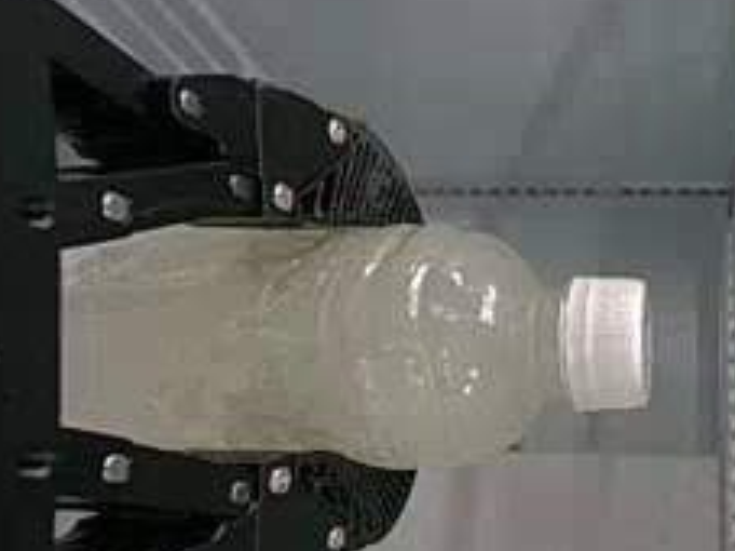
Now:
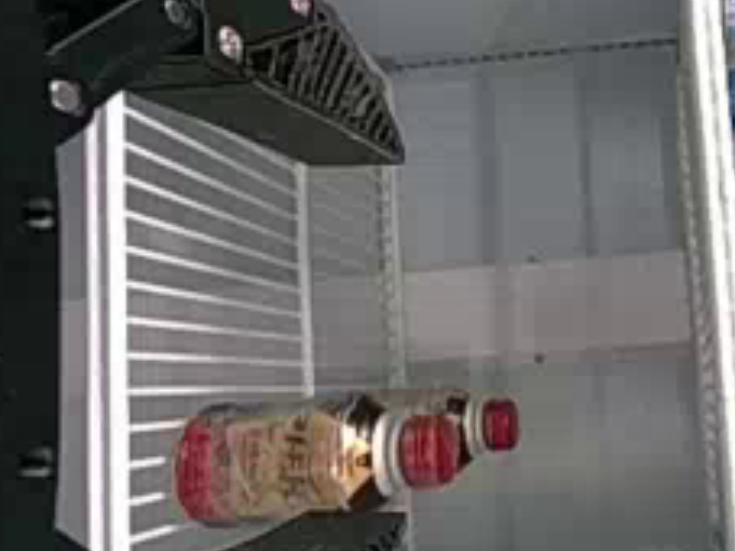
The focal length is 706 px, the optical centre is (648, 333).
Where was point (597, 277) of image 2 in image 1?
[596, 481]
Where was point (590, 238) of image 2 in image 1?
[595, 428]
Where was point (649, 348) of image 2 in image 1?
out of view
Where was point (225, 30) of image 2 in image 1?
moved
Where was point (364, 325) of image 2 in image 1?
hidden
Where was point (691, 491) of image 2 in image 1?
out of view
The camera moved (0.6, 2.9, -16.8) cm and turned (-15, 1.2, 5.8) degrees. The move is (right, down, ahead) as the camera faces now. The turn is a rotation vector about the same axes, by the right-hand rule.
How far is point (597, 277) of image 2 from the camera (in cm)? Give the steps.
Same point in image 1: (596, 481)
Lens distortion: small
With the camera's turn undone = (596, 481) rotated by (15, -1.2, -5.8) degrees = (588, 300)
Parallax in y = 300 - 277 = 23 px
Pixels from centre = 300 - 333 = -33 px
Depth = (focal length · move down - pixels from centre · move ahead) / parallax = (706 · 2.9 - (-33) · (-16.8)) / 23 = (2047.4 - 554.4) / 23 = 1493 / 23 = 64.9 cm
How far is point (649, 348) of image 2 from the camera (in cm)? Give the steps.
Same point in image 1: out of view, so can't triangulate
Depth ≈ 65.2 cm
